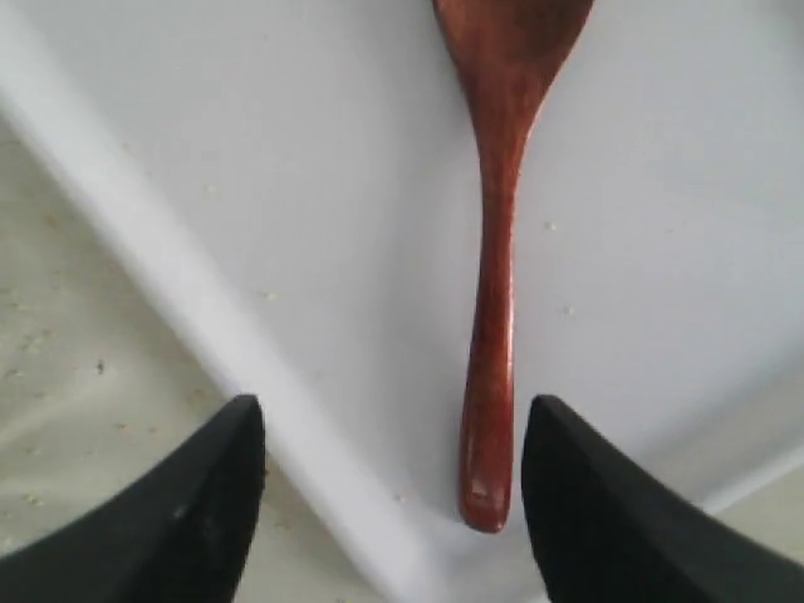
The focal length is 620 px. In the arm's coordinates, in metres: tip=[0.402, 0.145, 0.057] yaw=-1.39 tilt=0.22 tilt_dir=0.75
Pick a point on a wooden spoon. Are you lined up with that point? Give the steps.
Wooden spoon: pixel (509, 47)
Spot straight below the gripper: (419, 349)
Gap right in the image ≈ 0.020 m
Gap up in the image ≈ 0.083 m
Image right, in the arm's axes = (cos(yaw), sin(yaw)) = (cos(-1.39), sin(-1.39)) = (0.180, -0.984)
Image up, in the arm's axes = (-sin(yaw), cos(yaw)) = (0.984, 0.180)
Move = gap right × image right + gap up × image up = 0.020 × (0.180, -0.984) + 0.083 × (0.984, 0.180) = (0.085, -0.005) m
New position = tip + move = (0.402, 0.145) + (0.085, -0.005) = (0.487, 0.140) m
Length of the move = √(0.085² + (-0.005)²) = 0.085 m
Lined up (within 0.02 m)? 0.085 ≥ 0.02, so no
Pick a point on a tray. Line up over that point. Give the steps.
Tray: pixel (269, 160)
Spot straight below the gripper: (419, 349)
Gap right in the image ≈ -0.044 m
Gap up in the image ≈ 0.054 m
Image right, in the arm's axes = (cos(yaw), sin(yaw)) = (cos(-1.39), sin(-1.39)) = (0.180, -0.984)
Image up, in the arm's axes = (-sin(yaw), cos(yaw)) = (0.984, 0.180)
Move = gap right × image right + gap up × image up = -0.044 × (0.180, -0.984) + 0.054 × (0.984, 0.180) = (0.045, 0.053) m
New position = tip + move = (0.402, 0.145) + (0.045, 0.053) = (0.447, 0.198) m
Length of the move = √(0.045² + 0.053²) = 0.070 m
Lined up to begin with (within 0.02 m)? 0.070 ≥ 0.02, so no
